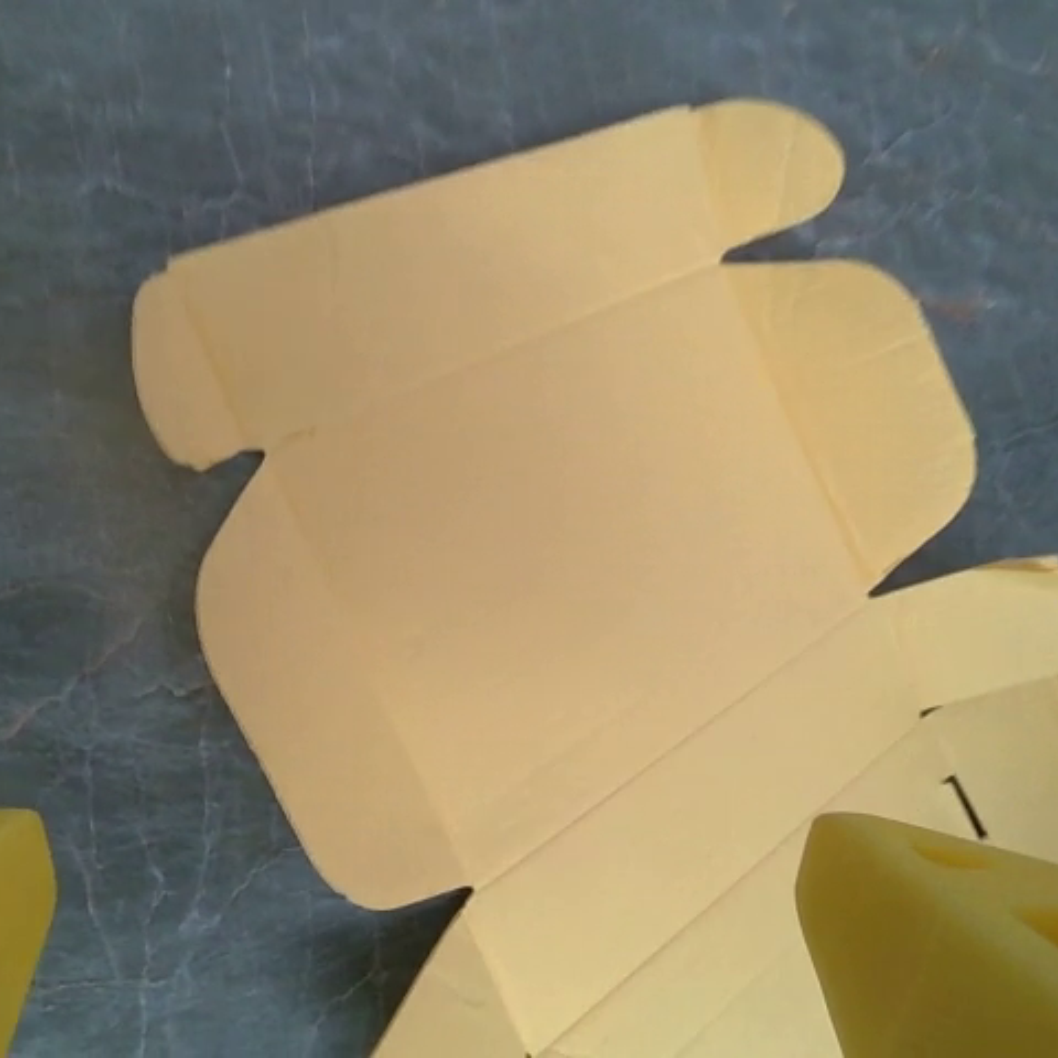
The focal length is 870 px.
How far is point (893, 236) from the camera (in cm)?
26.6
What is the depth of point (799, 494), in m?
0.236
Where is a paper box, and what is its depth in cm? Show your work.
Pixel: (552, 651)
Edges: (440, 180), (750, 876)
Apparent size = √((750 − 440)² + (876 − 180)²) = 762 px
True size ≈ 18.4 cm
Distance from the camera = focal length × true size ÷ apparent size = 870 × 18.4 ÷ 762 = 21.0 cm
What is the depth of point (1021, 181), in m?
0.296
